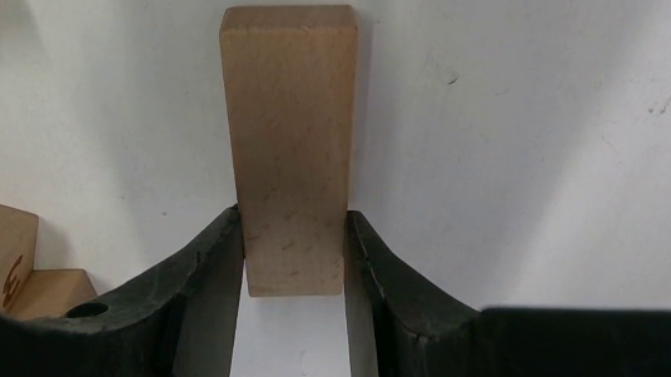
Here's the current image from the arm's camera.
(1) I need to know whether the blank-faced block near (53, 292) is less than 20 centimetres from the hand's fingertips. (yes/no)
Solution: Yes.
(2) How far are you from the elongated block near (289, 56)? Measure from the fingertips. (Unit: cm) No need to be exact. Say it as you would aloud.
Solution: Six centimetres.
